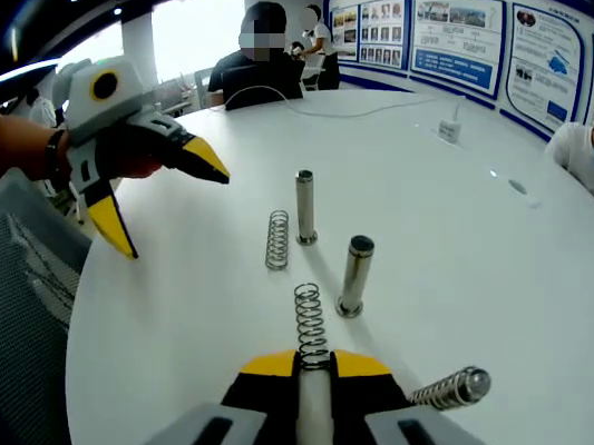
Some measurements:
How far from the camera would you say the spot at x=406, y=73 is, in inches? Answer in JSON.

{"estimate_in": 88}

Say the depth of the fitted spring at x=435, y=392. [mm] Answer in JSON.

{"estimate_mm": 65}

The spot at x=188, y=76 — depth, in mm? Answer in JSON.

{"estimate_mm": 3349}

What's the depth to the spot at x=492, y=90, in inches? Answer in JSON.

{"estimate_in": 50}

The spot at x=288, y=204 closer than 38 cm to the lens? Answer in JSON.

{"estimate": true}

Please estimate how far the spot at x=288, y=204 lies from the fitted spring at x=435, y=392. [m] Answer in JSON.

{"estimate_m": 0.19}

